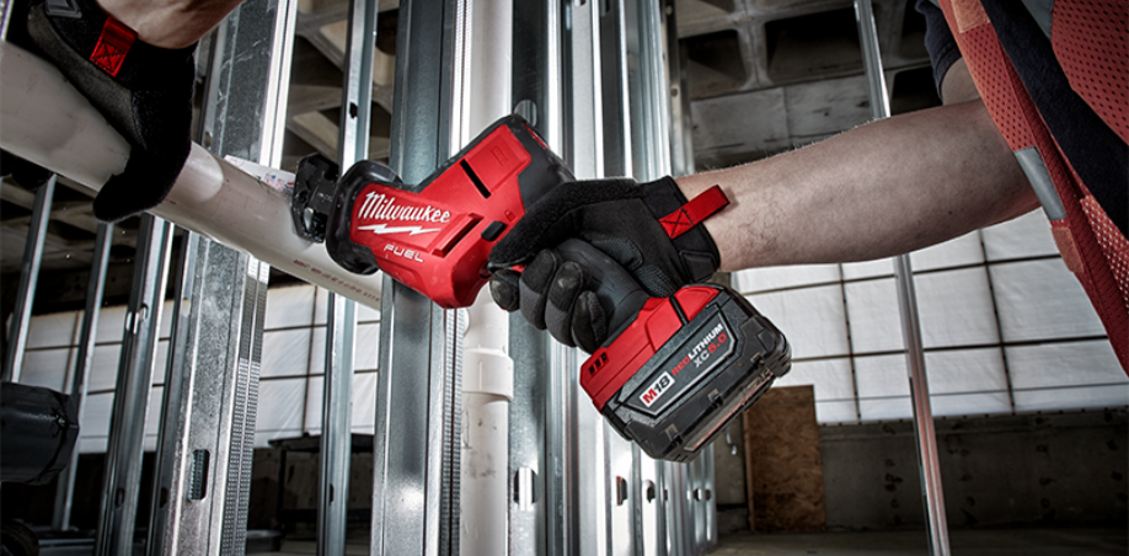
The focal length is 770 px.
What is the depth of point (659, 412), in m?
0.45
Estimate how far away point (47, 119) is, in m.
0.45
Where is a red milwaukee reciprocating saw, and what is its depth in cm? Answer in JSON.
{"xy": [450, 256], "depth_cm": 52.2}
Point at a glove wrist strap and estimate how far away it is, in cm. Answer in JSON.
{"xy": [688, 224], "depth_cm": 48.7}
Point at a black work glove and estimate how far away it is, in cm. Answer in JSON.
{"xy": [613, 231], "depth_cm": 48.8}
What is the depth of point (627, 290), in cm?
48.0
